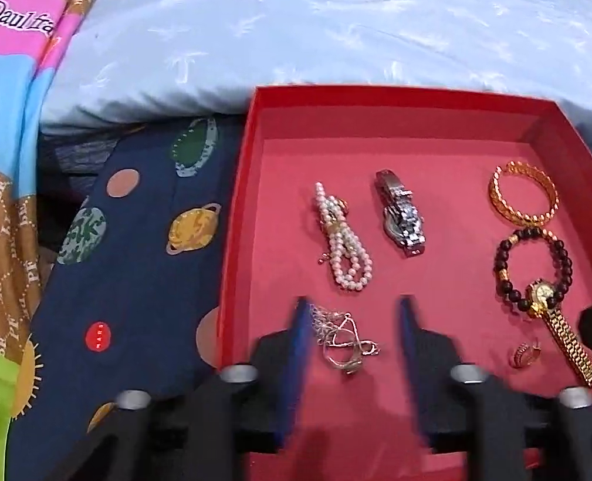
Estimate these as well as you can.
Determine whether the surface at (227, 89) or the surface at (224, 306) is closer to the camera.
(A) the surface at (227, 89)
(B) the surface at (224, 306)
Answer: B
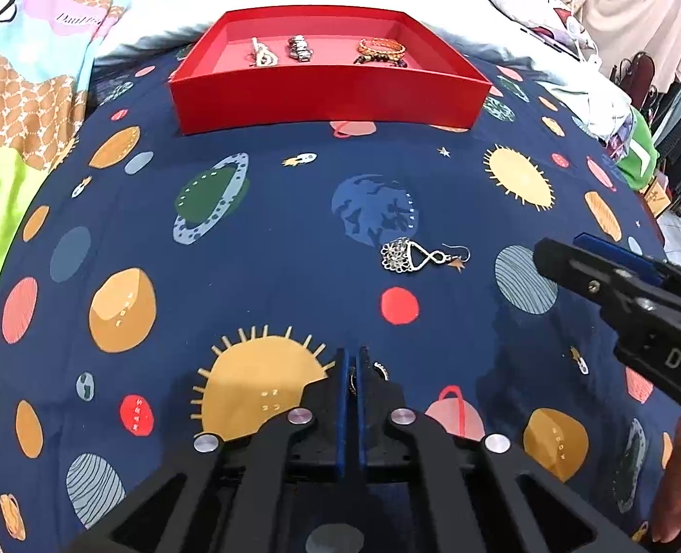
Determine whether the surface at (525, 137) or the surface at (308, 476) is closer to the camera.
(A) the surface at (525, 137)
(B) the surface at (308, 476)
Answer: B
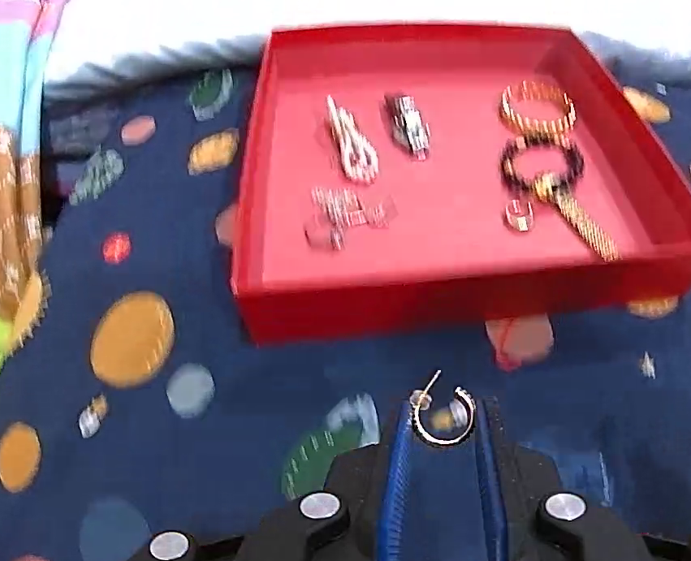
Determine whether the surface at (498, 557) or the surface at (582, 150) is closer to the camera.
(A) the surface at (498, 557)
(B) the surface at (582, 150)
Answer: A
